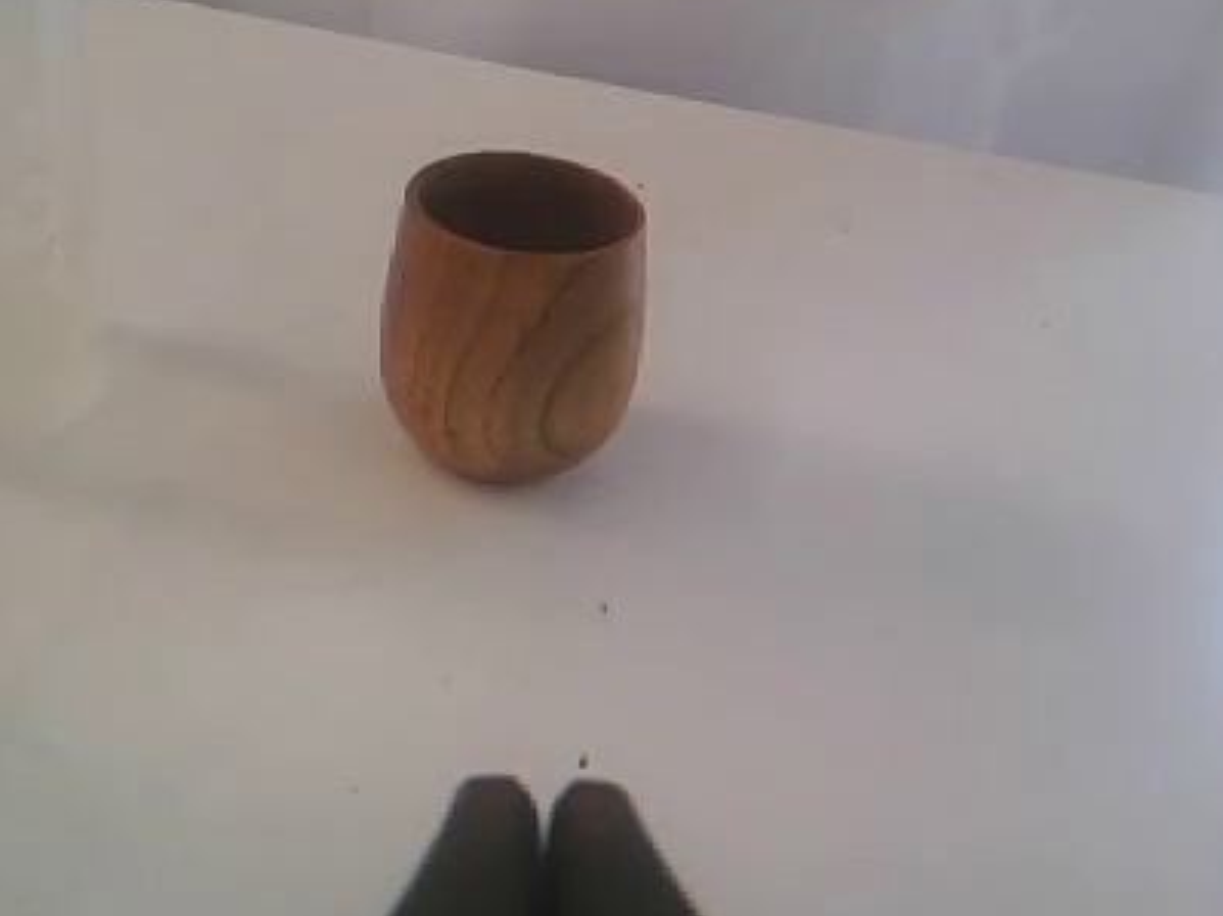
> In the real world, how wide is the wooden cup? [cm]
approx. 7.1 centimeters
